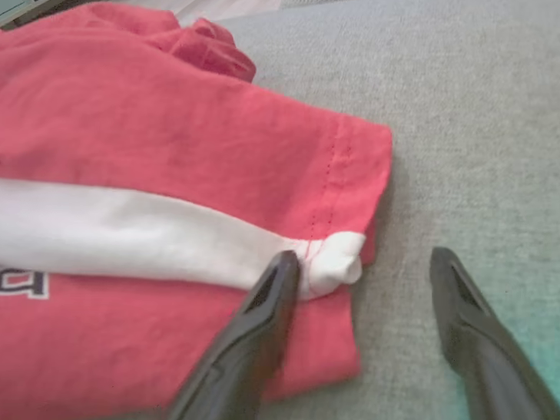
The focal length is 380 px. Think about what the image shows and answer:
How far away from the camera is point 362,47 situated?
0.200m

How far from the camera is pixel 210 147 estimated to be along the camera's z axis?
119mm

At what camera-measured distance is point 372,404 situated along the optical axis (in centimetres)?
8.2

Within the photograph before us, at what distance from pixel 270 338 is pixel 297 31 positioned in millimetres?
216

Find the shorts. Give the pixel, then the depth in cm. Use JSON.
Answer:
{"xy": [97, 139], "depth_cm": 11.9}

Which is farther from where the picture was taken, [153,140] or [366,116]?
[366,116]

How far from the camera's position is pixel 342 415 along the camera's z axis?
8.3cm

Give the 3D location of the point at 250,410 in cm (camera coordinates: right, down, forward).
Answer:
(-0.6, 3.9, 7.4)

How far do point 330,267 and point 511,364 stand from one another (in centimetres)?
4.6

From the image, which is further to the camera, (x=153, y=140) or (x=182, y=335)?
(x=153, y=140)

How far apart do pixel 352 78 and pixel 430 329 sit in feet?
0.423

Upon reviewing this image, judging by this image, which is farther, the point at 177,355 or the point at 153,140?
the point at 153,140

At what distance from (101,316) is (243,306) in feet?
0.115

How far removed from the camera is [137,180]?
0.114m

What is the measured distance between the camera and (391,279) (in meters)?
0.100

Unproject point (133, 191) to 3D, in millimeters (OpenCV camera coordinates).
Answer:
(-38, -5, 110)

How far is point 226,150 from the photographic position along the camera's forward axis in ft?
0.388

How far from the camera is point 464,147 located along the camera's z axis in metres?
0.124
